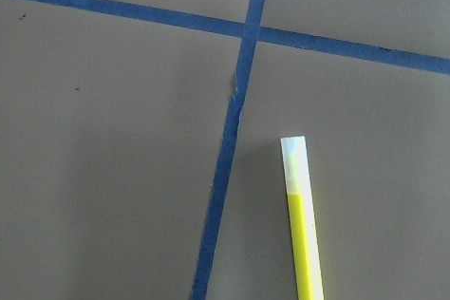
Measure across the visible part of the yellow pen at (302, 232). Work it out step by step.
True size ≈ 1.5 cm
Endpoints: (292, 234), (315, 231)
Size in the image = √((315 - 292)² + (234 - 231)²) = 23 px
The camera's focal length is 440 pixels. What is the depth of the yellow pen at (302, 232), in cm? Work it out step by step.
Distance = focal length · true size / size in the image = 440 · 1.5 / 23 = 28.7 cm
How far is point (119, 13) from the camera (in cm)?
30.3
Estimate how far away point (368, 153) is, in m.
0.288
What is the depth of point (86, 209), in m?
0.299
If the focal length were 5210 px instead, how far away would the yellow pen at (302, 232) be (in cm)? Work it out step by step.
Distance = focal length · true size / size in the image = 5210 · 1.5 / 23 = 339.8 cm
